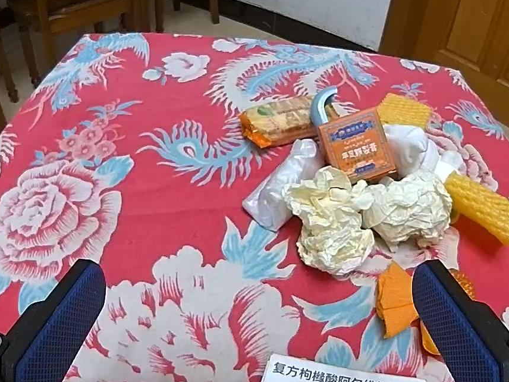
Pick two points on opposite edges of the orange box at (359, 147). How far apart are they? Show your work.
Real size ~ 4.6 cm
Edge pixels: (327, 158), (386, 139)
Size in the image = sqrt((386 - 327)**2 + (158 - 139)**2) = 62 px
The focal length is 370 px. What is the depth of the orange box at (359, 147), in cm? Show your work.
Distance = focal length * real size / size in the image = 370 * 4.6 / 62 = 27.5 cm
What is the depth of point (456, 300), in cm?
8.2
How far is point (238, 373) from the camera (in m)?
0.18
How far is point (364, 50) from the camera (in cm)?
159.1
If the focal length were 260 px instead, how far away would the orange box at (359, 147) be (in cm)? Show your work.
Distance = focal length * real size / size in the image = 260 * 4.6 / 62 = 19.3 cm
